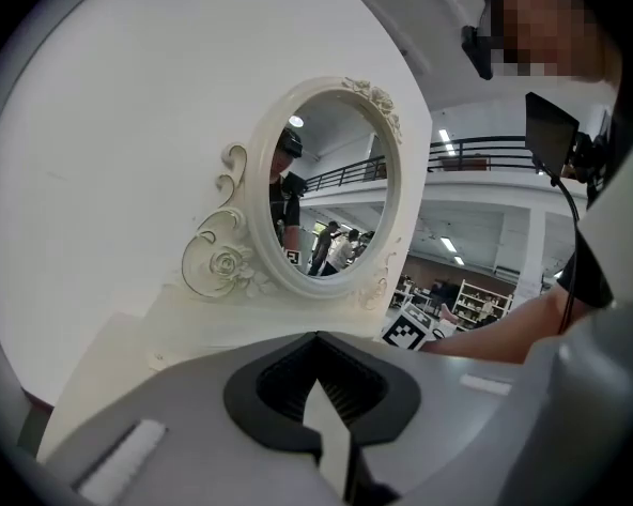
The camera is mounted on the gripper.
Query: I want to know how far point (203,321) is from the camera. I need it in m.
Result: 0.29 metres
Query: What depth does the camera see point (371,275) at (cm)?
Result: 55 centimetres
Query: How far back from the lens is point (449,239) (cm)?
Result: 352 centimetres
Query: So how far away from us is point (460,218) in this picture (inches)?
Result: 105 inches
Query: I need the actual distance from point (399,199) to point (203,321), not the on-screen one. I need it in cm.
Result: 70 centimetres
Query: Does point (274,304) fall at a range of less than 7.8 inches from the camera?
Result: no
